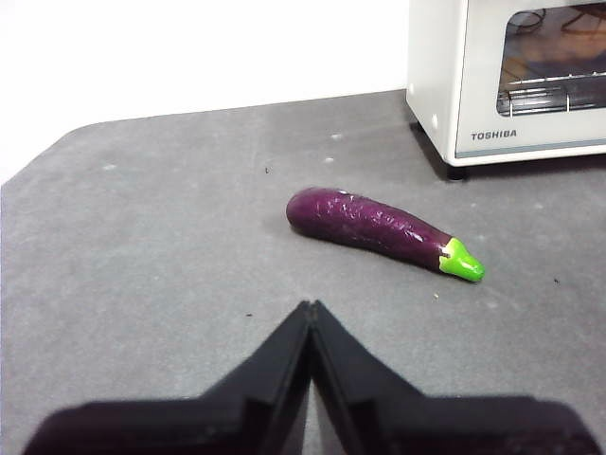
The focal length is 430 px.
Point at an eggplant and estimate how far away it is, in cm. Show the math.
Position in the image: (342, 217)
Edge pixels: (287, 203), (467, 252)
Span in pixels = √((467 − 287)² + (252 − 203)²) = 187 px
Physical span ≈ 15.6 cm
Distance from the camera = focal length × physical span / span in pixels = 430 × 15.6 / 187 = 35.9 cm
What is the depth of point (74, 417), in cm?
5.5
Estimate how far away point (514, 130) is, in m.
0.394
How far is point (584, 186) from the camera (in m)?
0.406
